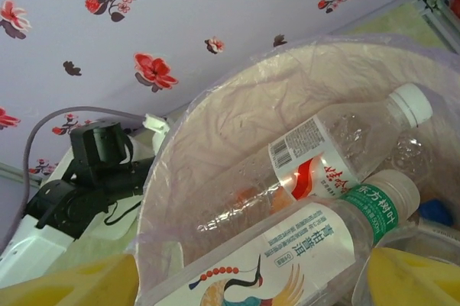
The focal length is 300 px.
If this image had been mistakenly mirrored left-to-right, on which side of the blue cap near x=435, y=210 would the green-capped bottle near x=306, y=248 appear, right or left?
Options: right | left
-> right
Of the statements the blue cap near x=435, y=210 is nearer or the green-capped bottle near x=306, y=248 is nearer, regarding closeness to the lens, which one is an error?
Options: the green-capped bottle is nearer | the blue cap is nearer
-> the blue cap is nearer
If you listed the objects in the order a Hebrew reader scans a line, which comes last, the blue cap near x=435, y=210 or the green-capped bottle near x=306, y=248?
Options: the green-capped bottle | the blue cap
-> the green-capped bottle
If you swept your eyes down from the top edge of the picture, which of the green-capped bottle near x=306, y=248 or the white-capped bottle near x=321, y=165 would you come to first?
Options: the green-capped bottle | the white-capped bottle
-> the white-capped bottle
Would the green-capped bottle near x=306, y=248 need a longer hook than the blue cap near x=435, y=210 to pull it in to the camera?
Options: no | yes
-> no
